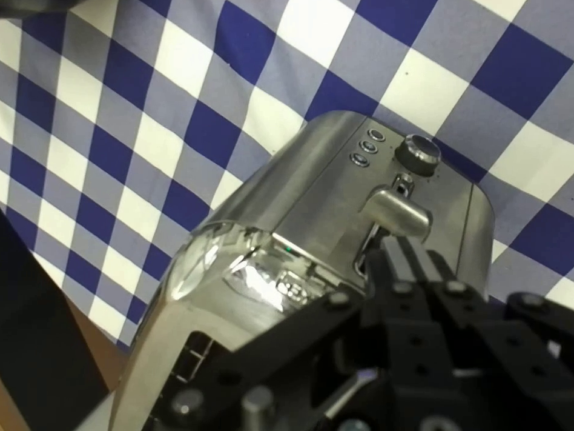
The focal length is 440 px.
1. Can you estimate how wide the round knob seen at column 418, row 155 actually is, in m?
0.025 m
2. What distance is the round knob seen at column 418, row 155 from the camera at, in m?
0.263 m
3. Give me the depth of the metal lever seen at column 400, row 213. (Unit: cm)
22.4 cm
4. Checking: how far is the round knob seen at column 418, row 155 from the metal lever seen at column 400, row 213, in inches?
2.2 in
